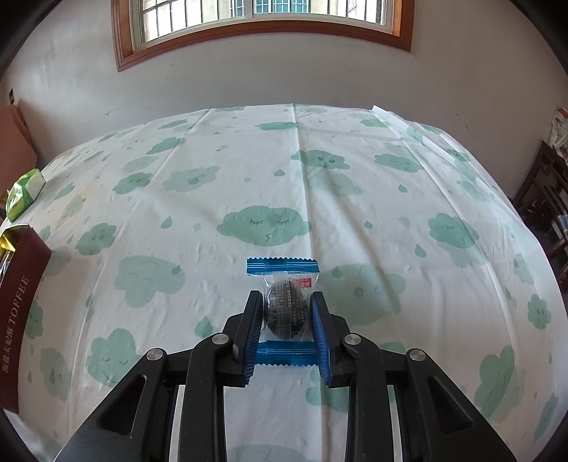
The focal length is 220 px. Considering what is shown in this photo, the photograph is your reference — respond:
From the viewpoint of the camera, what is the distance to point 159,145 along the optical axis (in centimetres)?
29.1

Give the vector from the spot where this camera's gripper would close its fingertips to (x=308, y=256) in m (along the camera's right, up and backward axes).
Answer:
(0.016, 0.025, -0.024)

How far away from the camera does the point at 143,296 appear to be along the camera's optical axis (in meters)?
0.130

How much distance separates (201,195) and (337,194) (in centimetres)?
13.1

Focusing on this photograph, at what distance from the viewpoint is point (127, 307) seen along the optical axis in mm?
123

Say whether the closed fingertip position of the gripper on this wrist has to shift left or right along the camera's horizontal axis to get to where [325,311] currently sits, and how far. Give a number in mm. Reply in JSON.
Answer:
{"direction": "right", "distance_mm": 18}

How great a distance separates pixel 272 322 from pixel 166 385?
0.064 m

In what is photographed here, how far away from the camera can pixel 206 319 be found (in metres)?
0.123

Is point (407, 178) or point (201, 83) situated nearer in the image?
point (407, 178)

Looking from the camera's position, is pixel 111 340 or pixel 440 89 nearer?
pixel 111 340

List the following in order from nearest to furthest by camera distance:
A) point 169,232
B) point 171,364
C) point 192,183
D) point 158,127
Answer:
point 171,364
point 169,232
point 192,183
point 158,127

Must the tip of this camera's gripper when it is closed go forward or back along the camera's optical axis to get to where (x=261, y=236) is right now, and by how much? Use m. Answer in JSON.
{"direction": "forward", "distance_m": 0.036}

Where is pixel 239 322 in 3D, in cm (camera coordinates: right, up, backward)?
(-2.0, -3.6, -9.1)

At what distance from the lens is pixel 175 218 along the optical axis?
179 mm

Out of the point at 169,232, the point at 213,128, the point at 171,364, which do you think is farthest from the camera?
the point at 213,128

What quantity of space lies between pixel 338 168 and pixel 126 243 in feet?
0.747

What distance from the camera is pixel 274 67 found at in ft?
2.563

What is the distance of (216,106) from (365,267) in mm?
1127

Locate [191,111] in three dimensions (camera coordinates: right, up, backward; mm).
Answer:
(-493, 683, -938)

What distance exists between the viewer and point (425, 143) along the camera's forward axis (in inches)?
11.12

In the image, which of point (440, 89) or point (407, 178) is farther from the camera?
point (440, 89)

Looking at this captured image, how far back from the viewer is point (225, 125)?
32.0 centimetres

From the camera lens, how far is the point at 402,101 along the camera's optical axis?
836 millimetres

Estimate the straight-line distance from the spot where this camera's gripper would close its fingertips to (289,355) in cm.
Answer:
3.5

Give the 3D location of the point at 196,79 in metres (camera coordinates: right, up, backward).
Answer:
(-0.443, 0.807, -0.806)

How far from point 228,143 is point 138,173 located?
132 millimetres
